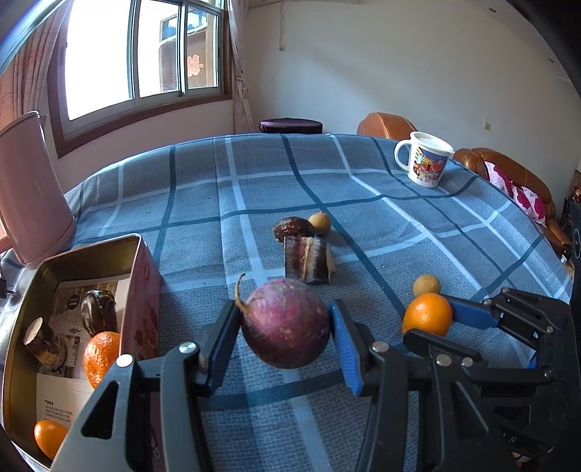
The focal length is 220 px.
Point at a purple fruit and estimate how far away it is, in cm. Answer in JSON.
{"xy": [285, 320], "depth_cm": 9.8}
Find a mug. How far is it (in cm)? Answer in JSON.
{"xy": [430, 153], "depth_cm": 32.6}
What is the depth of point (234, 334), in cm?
10.1
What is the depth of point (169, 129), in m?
1.233
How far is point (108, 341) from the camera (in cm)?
9.3
